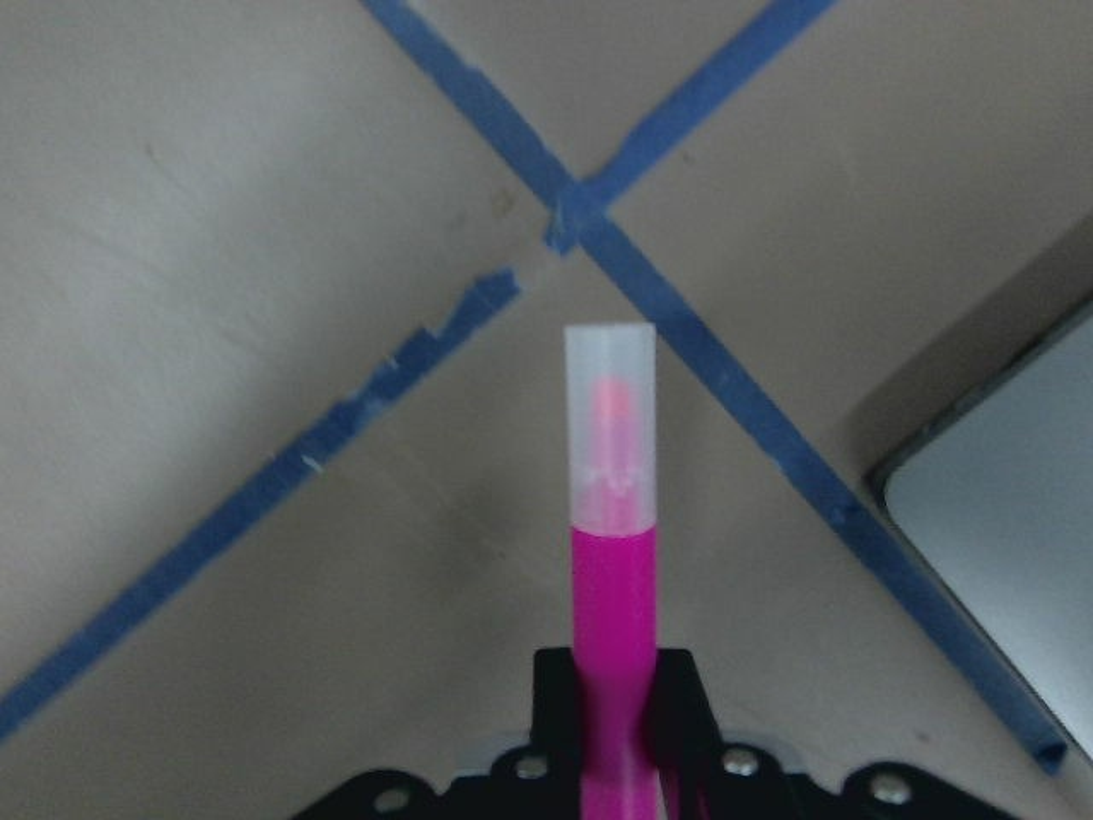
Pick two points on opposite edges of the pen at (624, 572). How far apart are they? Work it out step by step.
True span ≈ 1.5 cm
Edges: (573, 572), (655, 572)
Span in the image = 655 - 573 = 82 px
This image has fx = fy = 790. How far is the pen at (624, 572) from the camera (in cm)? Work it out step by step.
Depth = focal length · true span / span in the image = 790 · 1.5 / 82 = 14.5 cm
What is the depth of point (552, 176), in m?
0.189
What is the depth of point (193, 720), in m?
0.217
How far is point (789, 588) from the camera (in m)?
0.211
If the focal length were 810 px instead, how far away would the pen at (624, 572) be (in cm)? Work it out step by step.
Depth = focal length · true span / span in the image = 810 · 1.5 / 82 = 14.8 cm
